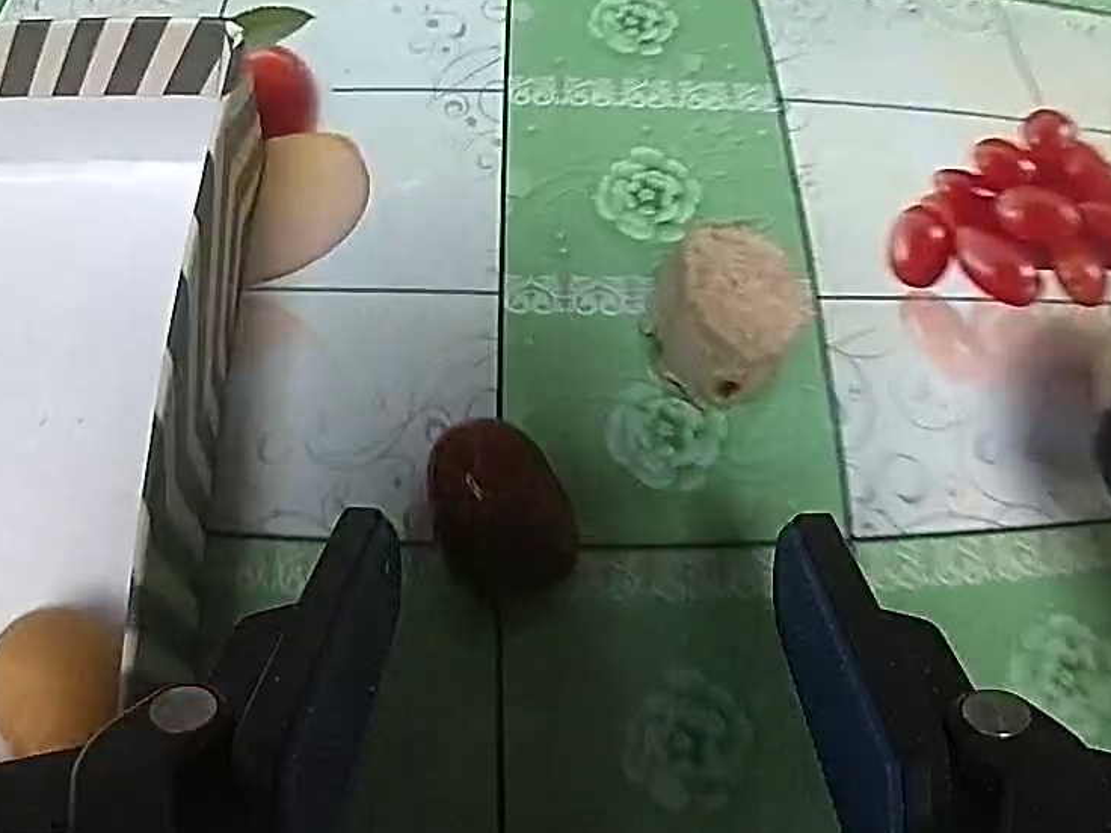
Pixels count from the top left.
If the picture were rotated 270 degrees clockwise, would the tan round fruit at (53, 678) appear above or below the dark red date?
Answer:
Below.
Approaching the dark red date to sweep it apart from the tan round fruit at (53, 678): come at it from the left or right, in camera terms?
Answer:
Left.
